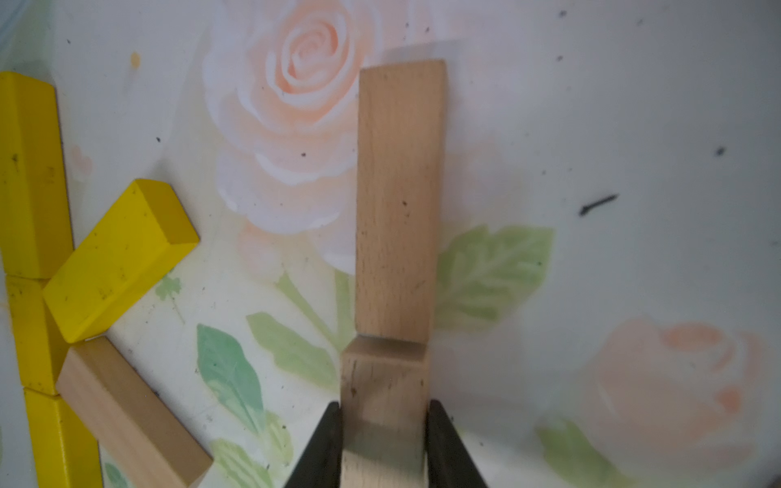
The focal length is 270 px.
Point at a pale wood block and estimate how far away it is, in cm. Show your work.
Pixel: (402, 92)
Edges: (357, 199), (439, 201)
Apparent span = √((439 − 357)² + (201 − 199)²) = 82 px
True span ≈ 2.4 cm
Distance = focal length × true span / apparent span = 270 × 2.4 / 82 = 7.9 cm
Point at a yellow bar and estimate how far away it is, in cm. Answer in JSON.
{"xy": [66, 454], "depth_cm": 15.7}
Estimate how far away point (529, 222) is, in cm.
8.3
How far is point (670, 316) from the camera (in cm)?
7.7
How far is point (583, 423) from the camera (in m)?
0.086
